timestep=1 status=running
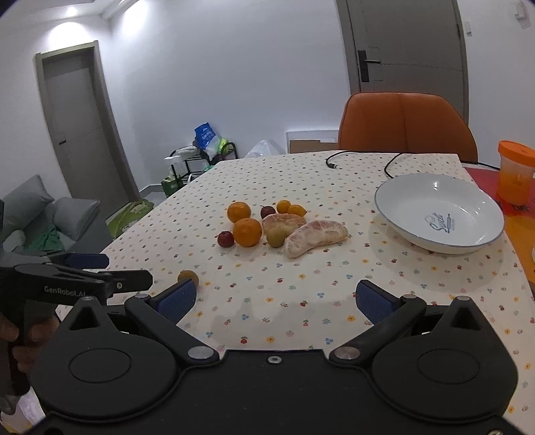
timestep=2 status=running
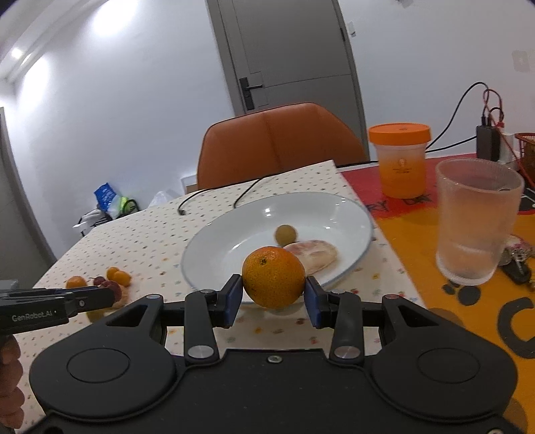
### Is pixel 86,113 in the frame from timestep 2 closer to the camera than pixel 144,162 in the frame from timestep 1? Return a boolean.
true

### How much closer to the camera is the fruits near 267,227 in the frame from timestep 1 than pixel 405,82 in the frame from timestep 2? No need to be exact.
56 centimetres

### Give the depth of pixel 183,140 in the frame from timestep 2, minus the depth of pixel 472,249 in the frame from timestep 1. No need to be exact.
143 centimetres

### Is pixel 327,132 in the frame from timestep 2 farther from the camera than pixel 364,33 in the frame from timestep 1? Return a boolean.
false

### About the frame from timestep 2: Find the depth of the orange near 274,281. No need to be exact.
13 centimetres

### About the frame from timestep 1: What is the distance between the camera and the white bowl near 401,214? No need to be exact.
34 centimetres

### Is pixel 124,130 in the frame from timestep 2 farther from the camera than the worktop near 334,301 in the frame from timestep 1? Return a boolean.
true

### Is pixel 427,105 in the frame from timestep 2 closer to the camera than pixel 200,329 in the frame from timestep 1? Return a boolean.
false

